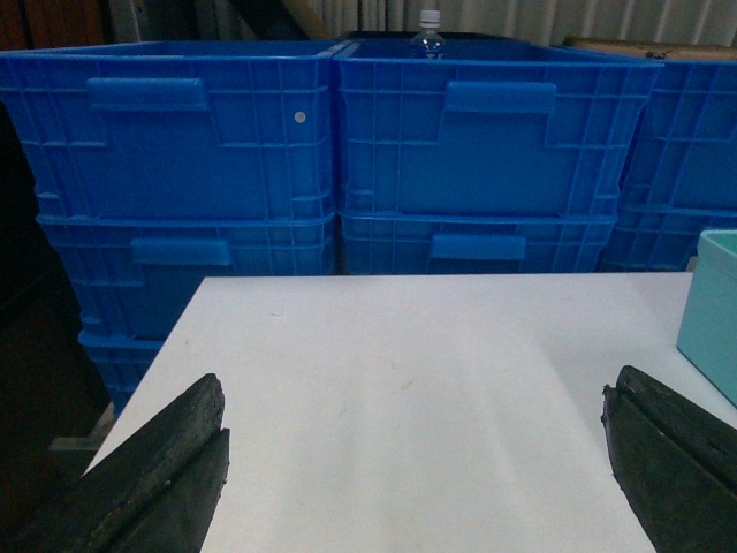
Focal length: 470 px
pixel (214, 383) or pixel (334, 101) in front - pixel (214, 383)
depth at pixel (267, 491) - 28.0 centimeters
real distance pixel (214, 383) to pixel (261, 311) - 36.1 centimeters
